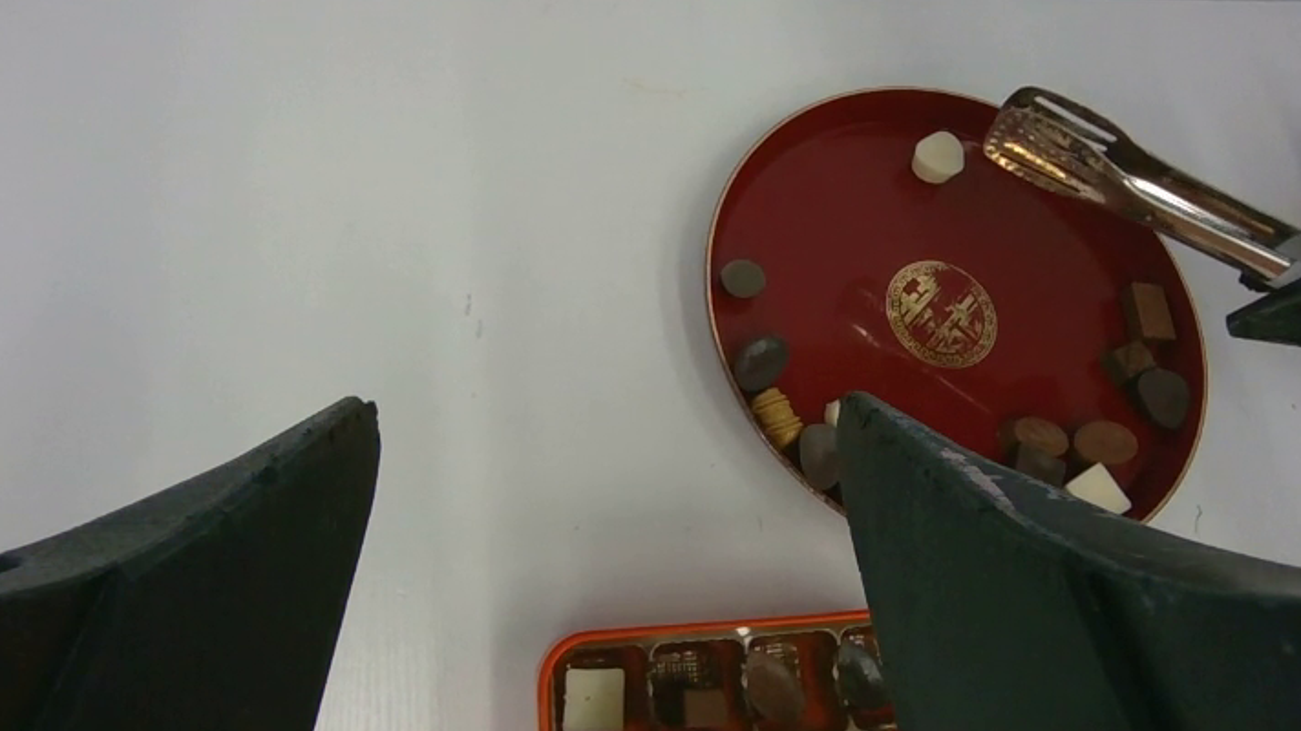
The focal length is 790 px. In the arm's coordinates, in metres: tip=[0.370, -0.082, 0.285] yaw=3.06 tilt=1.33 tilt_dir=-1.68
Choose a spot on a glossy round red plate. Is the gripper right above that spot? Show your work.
Glossy round red plate: pixel (940, 300)
Where the gripper would land: (557, 581)
Gap right in the picture ≈ 0.228 m
Gap up in the picture ≈ 0.162 m
Picture right, in the arm's axes = (cos(yaw), sin(yaw)) = (cos(3.06), sin(3.06)) = (-0.997, 0.082)
Picture up, in the arm's axes = (-sin(yaw), cos(yaw)) = (-0.082, -0.997)
Move = gap right × picture right + gap up × picture up = 0.228 × (-0.997, 0.082) + 0.162 × (-0.082, -0.997) = (-0.241, -0.143) m
New position = tip + move = (0.370, -0.082) + (-0.241, -0.143) = (0.129, -0.225) m
Distance to move = √((-0.241)² + (-0.143)²) = 0.280 m
Lined up (within 0.02 m)? 0.280 ≥ 0.02, so no
